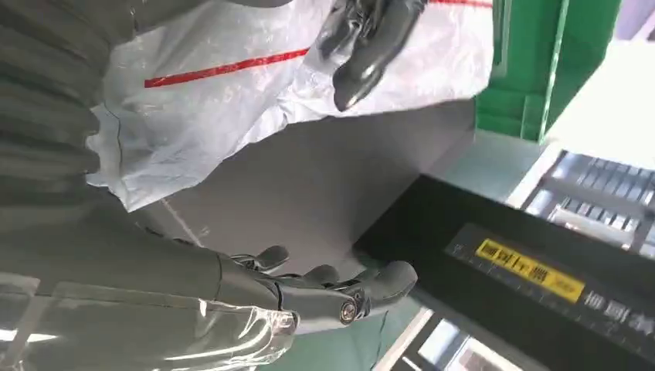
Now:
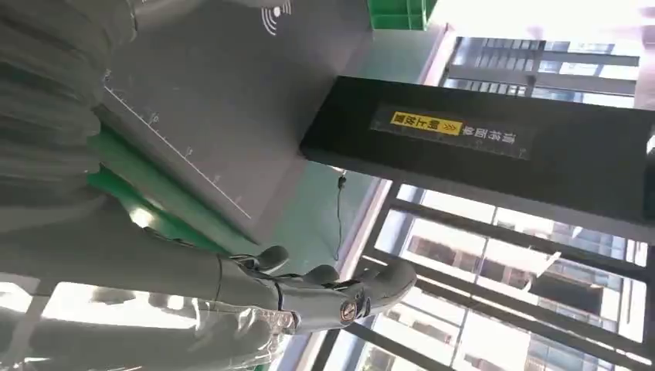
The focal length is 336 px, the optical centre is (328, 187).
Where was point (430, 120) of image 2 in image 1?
[535, 266]
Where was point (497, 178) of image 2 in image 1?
out of view
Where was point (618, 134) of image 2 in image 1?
out of view
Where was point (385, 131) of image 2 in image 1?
[463, 259]
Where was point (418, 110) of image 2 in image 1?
[519, 247]
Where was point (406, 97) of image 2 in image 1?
[509, 226]
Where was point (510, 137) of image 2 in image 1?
out of view
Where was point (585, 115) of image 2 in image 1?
out of view
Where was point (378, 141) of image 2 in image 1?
[455, 272]
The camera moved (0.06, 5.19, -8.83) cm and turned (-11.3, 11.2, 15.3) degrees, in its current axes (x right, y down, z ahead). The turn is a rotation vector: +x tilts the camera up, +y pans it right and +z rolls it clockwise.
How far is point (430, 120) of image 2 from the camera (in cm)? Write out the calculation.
In image 1: (535, 266)
Lens distortion: small
With the camera's turn undone = (535, 266) rotated by (11.3, -11.2, -15.3) degrees = (455, 152)
Disparity in y = 152 - 120 = 32 px
Pixels from centre = 152 - 187 = -35 px
Depth = (focal length · move down - pixels from centre · move ahead) / disparity = (336 · 5.19 - (-35) · (-8.83)) / 32 = (1743.84 - 309.05) / 32 = 1434.79 / 32 = 44.8 cm
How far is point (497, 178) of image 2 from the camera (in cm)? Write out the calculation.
In image 1: out of view, so can't triangulate
Depth ≈ 38.4 cm
